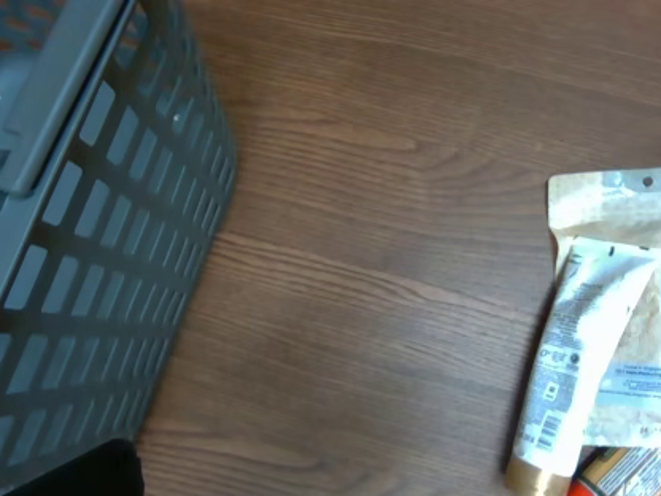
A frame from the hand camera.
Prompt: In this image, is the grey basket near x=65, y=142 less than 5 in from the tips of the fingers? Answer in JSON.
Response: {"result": false}

